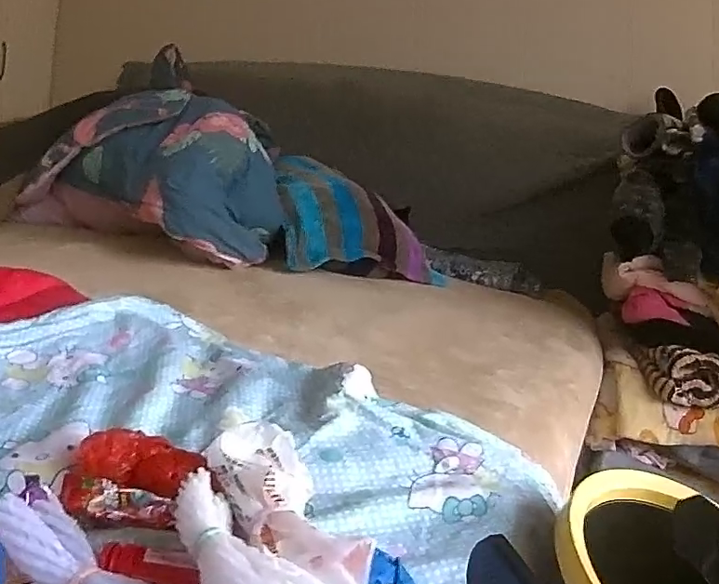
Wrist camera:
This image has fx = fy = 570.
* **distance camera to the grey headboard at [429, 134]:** 1.802 m
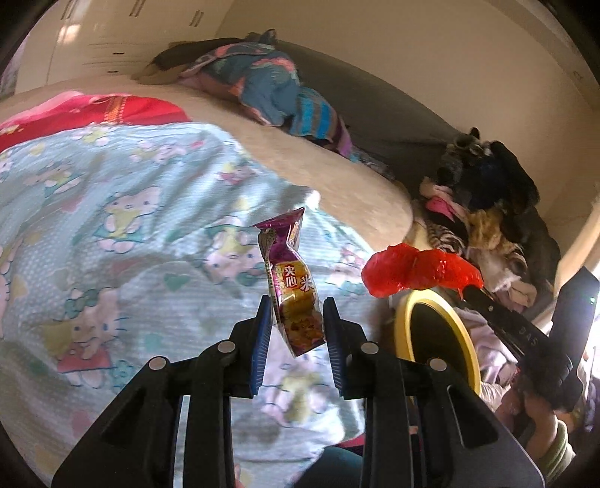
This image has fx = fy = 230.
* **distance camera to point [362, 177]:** 0.954 m
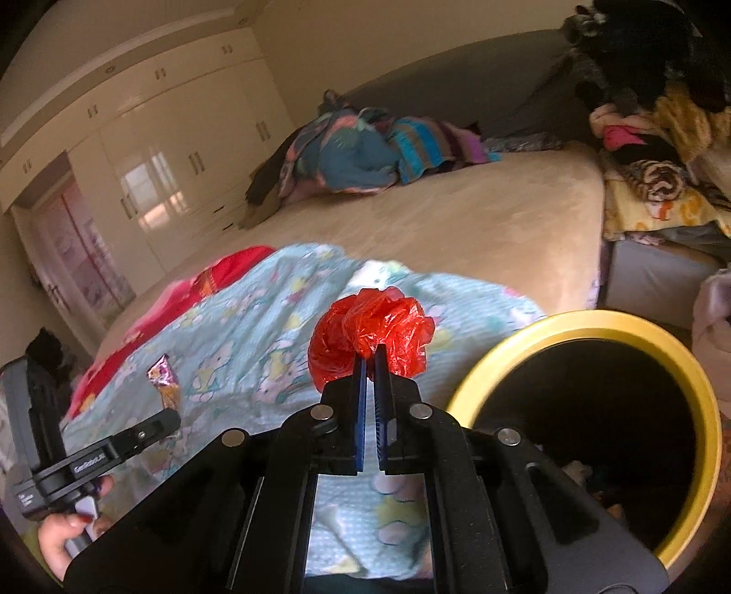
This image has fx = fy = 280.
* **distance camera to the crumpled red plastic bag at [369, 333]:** 0.123 m
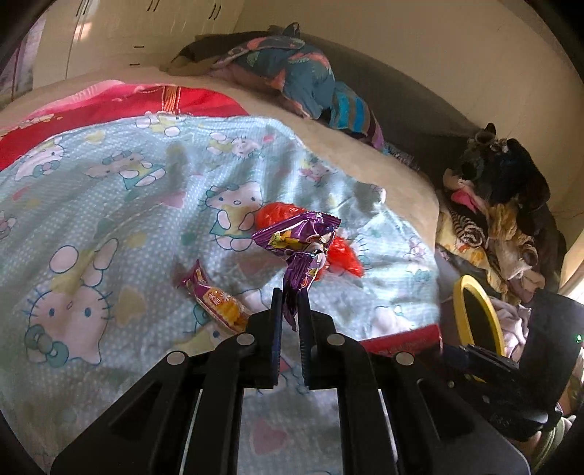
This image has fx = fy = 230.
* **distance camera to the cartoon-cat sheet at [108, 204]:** 0.186 m
